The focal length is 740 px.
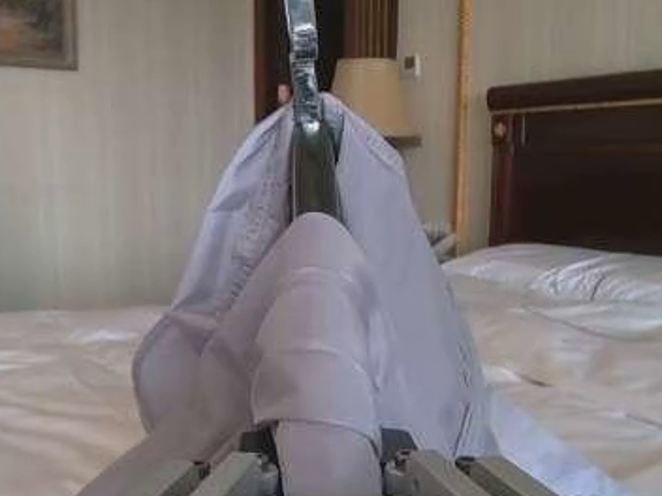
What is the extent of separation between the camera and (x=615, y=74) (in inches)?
87.79

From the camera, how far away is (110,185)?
367.4 cm

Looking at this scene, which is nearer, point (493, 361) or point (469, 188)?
point (493, 361)

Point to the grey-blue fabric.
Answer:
(324, 314)

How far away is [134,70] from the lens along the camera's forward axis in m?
3.686

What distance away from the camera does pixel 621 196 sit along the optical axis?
2.254m

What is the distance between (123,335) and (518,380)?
77.8cm

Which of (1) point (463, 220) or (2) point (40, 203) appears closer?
(1) point (463, 220)

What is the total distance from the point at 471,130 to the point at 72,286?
2.081m

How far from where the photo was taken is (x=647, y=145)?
2176mm

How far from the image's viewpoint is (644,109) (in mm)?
2172

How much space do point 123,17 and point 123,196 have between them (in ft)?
2.884

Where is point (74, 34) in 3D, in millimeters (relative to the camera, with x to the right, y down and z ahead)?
(-1226, -1019, 3487)

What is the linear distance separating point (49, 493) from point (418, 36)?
8.431 ft

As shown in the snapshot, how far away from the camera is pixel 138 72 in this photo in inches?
145.59

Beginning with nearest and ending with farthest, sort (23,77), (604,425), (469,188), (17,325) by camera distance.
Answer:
(604,425) < (17,325) < (469,188) < (23,77)

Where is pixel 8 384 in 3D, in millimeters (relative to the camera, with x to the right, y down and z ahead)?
(-517, 218, 1144)

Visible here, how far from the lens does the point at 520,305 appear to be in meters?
1.486
